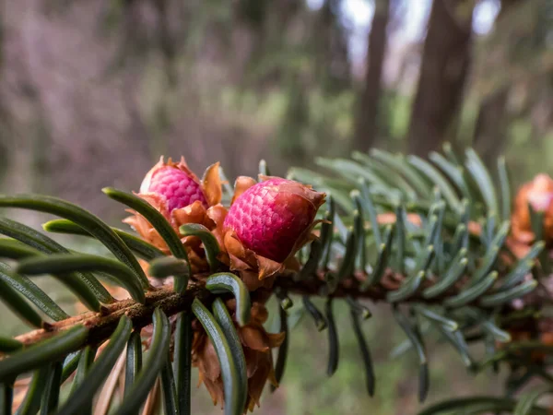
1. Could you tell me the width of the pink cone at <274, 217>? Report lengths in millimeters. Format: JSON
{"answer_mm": 14}
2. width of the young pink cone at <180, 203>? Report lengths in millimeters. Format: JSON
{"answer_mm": 15}
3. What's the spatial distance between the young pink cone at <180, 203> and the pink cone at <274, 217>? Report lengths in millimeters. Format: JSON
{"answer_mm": 19}
